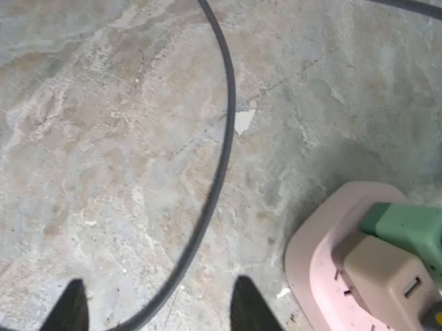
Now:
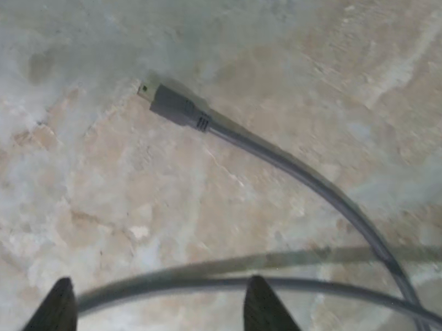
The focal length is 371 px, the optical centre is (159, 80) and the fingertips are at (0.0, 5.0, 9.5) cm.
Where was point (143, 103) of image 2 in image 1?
out of view
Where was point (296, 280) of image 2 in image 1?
out of view
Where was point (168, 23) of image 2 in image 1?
out of view
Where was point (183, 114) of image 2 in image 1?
out of view
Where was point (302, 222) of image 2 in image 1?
out of view
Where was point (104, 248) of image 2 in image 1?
out of view
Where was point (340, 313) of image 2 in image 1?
out of view
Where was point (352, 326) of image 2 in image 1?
[157, 2]
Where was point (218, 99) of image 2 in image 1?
out of view
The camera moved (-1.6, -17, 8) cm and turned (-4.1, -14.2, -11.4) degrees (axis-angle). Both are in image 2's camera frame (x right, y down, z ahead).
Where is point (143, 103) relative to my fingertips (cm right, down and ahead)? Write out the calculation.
Match in image 1: out of view, so can't triangulate
Estimated depth ≈ 17.0 cm
Right of the camera = (x - centre x) × depth / focal length = (143 - 159) × 17.0 / 371 = -0.7 cm
Down from the camera = (y - centre y) × depth / focal length = (103 - 80) × 17.0 / 371 = 1.1 cm
From the fingertips = (right, down, depth) - fingertips = (-0.7, 1.1, 17.0) - (0.0, 5.0, 9.5) = (-0.7, -3.9, 7.5) cm
Would closing now pinch that exact spot? no
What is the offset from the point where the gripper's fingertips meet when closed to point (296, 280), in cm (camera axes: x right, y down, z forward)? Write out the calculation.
Match in image 1: out of view, so can't triangulate
Estimated depth ≈ 16.9 cm
Right of the camera ≈ 6.3 cm
Down from the camera ≈ 8.5 cm
From the fingertips = (right, down, depth) - fingertips = (6.3, 8.5, 16.9) - (0.0, 5.0, 9.5) = (6.3, 3.5, 7.4) cm
Would closing now pinch that exact spot? no
